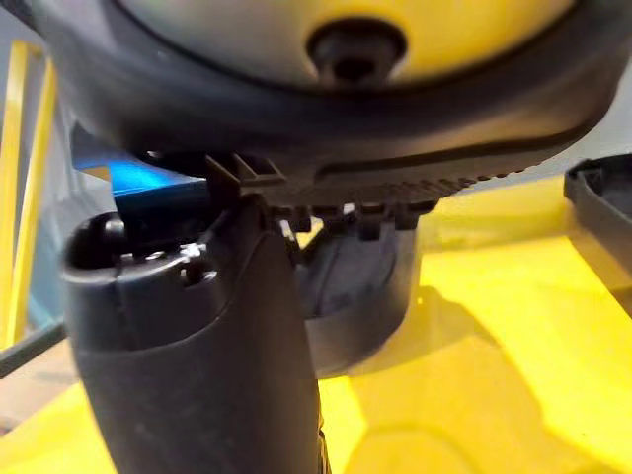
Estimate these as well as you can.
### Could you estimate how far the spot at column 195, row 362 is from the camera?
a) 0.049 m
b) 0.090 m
a)

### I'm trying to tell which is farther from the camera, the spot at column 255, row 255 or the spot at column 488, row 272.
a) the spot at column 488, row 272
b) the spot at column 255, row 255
a)

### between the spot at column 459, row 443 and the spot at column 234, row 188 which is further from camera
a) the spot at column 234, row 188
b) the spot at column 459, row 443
b)

